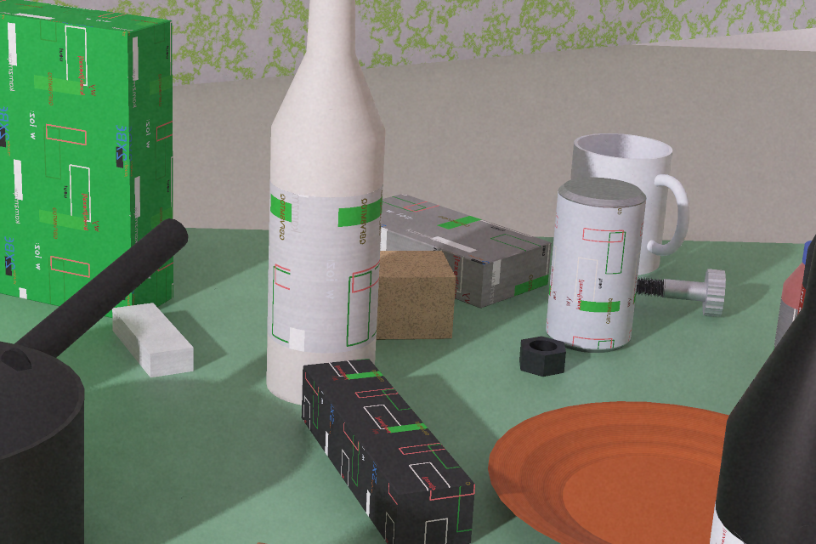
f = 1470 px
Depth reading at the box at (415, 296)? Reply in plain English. The camera's distance to the box at (415, 296) comes out to 1110 mm.
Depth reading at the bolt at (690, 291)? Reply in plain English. The camera's distance to the bolt at (690, 291) comes out to 1192 mm.
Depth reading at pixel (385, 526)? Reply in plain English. The camera's distance to pixel (385, 526) comes out to 836 mm.
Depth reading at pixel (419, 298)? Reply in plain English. The camera's distance to pixel (419, 298) comes out to 1111 mm.
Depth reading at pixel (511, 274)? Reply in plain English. The camera's distance to pixel (511, 274) comes out to 1208 mm.
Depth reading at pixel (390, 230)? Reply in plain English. The camera's distance to pixel (390, 230) comes out to 1245 mm.
